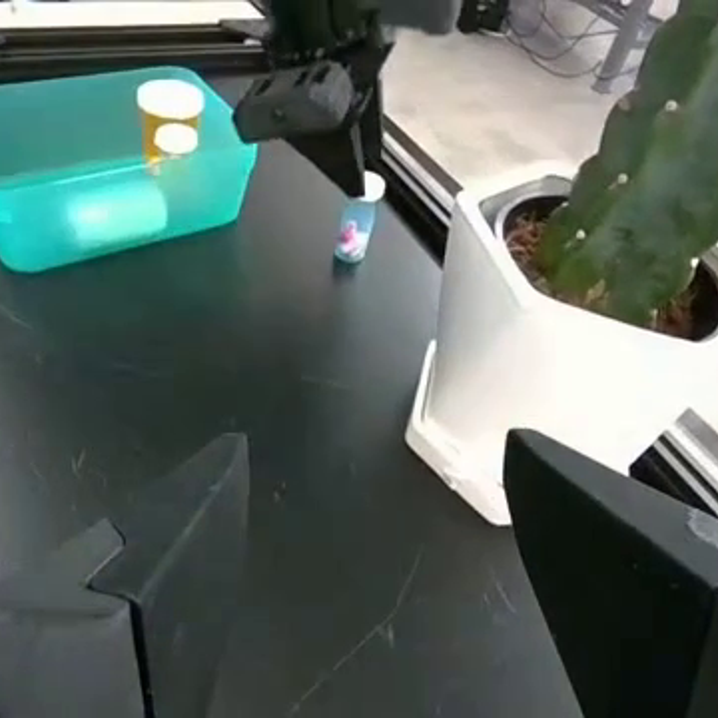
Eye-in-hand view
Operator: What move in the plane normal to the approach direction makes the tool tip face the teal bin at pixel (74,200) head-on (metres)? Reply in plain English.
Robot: It needs 0.164 m to the left and 0.005 m up.
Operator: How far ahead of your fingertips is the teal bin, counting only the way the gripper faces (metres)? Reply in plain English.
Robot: The teal bin is 0.300 m ahead.
